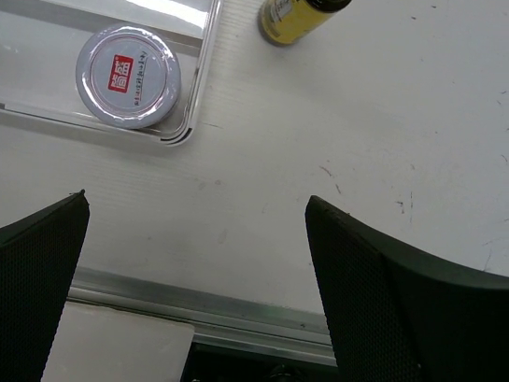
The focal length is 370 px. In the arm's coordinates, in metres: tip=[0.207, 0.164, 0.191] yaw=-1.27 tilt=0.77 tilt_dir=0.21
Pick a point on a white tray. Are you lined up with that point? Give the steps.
White tray: pixel (19, 1)
Where the gripper would land if it went straight down: (186, 157)
Error right in the image ≈ -0.137 m
Error up in the image ≈ 0.128 m
Image right, in the arm's axes = (cos(yaw), sin(yaw)) = (cos(-1.27), sin(-1.27)) = (0.296, -0.955)
Image up, in the arm's axes = (-sin(yaw), cos(yaw)) = (0.955, 0.296)
Move = error right × image right + error up × image up = -0.137 × (0.296, -0.955) + 0.128 × (0.955, 0.296) = (0.082, 0.169) m
New position = tip + move = (0.207, 0.164) + (0.082, 0.169) = (0.289, 0.333) m
Length of the move = √(0.082² + 0.169²) = 0.188 m
Lined up (within 0.02 m)? 0.188 ≥ 0.02, so no
